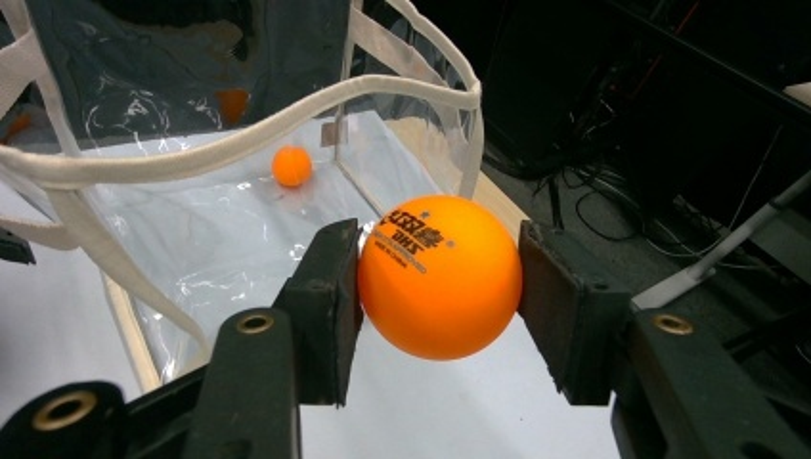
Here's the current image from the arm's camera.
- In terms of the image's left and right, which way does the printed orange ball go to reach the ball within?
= left
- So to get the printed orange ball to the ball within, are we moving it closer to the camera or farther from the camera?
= farther
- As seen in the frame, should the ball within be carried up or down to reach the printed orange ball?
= down
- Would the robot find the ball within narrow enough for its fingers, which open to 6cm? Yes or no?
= yes
